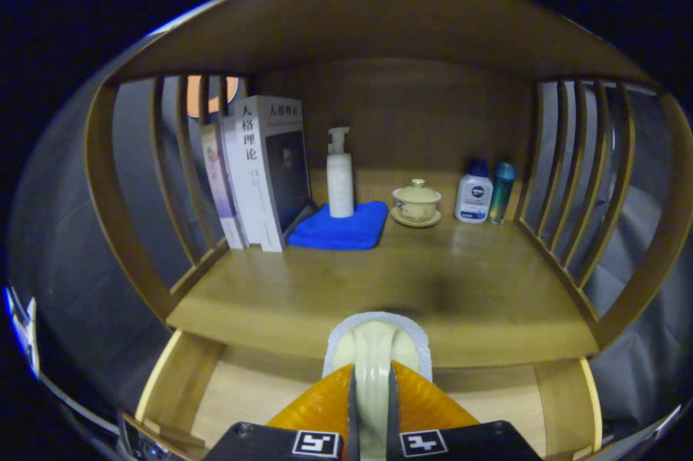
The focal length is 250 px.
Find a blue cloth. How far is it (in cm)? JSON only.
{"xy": [329, 233], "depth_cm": 36.5}
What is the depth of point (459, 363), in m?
0.198
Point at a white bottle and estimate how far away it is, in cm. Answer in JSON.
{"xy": [473, 185], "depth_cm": 39.4}
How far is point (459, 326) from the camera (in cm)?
23.6
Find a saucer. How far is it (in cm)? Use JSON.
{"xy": [394, 212], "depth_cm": 43.7}
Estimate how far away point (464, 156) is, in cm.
39.1
